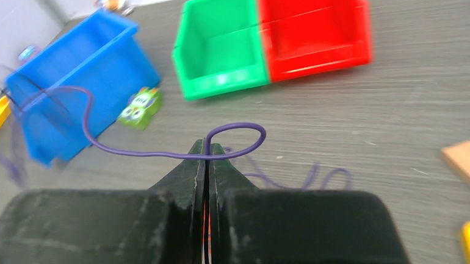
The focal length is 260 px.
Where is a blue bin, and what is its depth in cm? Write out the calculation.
Location: (95, 60)
Edges: (22, 130), (137, 44)
Size in the image = sqrt((137 - 22)^2 + (130 - 44)^2) = 144 px
True size ≈ 19.9 cm
Distance from the camera = focal length * true size / size in the image = 260 * 19.9 / 144 = 35.9 cm
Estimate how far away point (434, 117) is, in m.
0.27
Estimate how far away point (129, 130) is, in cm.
42.1
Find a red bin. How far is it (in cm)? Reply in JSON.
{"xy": [312, 3], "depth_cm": 42.2}
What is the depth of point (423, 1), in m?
0.37
